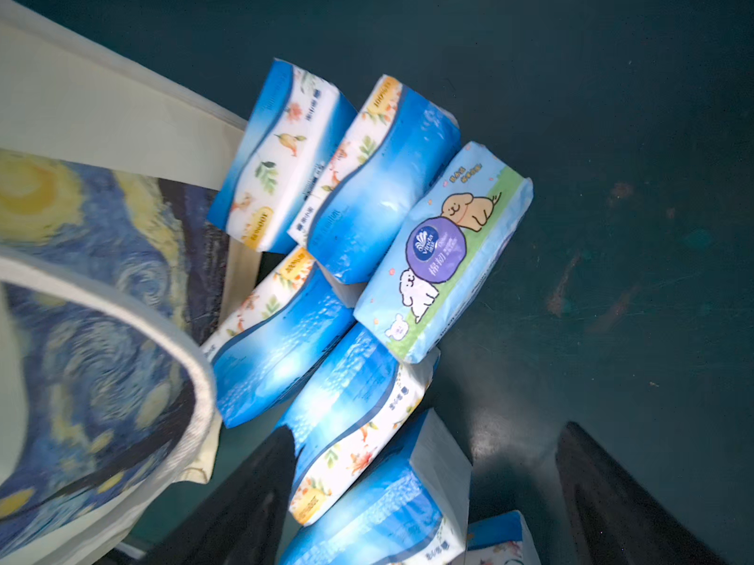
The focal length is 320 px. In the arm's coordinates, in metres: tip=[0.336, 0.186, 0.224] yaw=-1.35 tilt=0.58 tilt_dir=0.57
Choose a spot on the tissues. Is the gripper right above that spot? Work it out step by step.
Tissues: at (381, 195)
Spot straight below the gripper: (465, 348)
Gap right in the image ≈ -0.054 m
Gap up in the image ≈ 0.112 m
Image right, in the arm's axes = (cos(yaw), sin(yaw)) = (cos(-1.35), sin(-1.35)) = (0.219, -0.976)
Image up, in the arm's axes = (-sin(yaw), cos(yaw)) = (0.976, 0.219)
Move = gap right × image right + gap up × image up = -0.054 × (0.219, -0.976) + 0.112 × (0.976, 0.219) = (0.097, 0.077) m
Goal = tip + move = (0.336, 0.186) + (0.097, 0.077) = (0.433, 0.263) m
Length of the move = √(0.097² + 0.077²) = 0.124 m
Lined up (within 0.02 m)? 0.124 ≥ 0.02, so no
